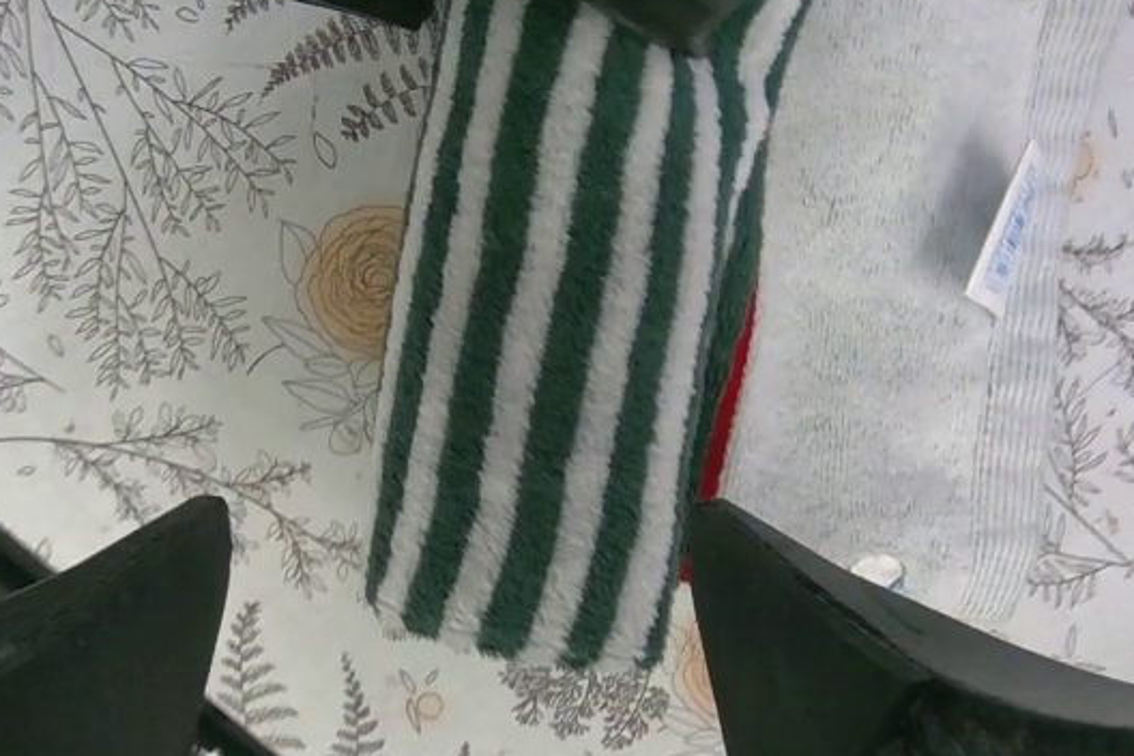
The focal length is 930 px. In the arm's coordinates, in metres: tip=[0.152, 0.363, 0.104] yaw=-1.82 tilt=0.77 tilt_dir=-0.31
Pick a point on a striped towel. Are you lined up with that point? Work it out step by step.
Striped towel: at (576, 269)
Going straight down, the gripper lands at: (447, 480)
Gap right in the image ≈ 0.025 m
Gap up in the image ≈ 0.040 m
Image right, in the arm's axes = (cos(yaw), sin(yaw)) = (cos(-1.82), sin(-1.82)) = (-0.247, -0.969)
Image up, in the arm's axes = (-sin(yaw), cos(yaw)) = (0.969, -0.247)
Move = gap right × image right + gap up × image up = 0.025 × (-0.247, -0.969) + 0.040 × (0.969, -0.247) = (0.033, -0.034) m
Goal = tip + move = (0.152, 0.363) + (0.033, -0.034) = (0.185, 0.329) m
Length of the move = √(0.033² + (-0.034)²) = 0.047 m
Lined up (within 0.02 m)? 0.047 ≥ 0.02, so no
